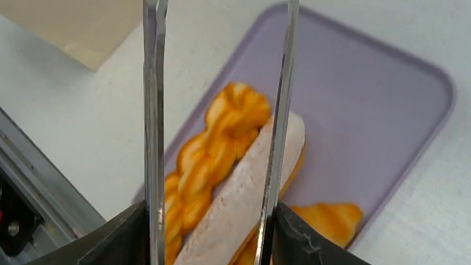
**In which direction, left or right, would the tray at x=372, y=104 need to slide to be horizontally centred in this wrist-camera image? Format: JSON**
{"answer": "left"}

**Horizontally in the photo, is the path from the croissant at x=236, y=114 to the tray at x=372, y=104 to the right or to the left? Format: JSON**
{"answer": "right"}

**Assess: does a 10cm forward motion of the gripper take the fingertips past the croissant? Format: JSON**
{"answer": false}

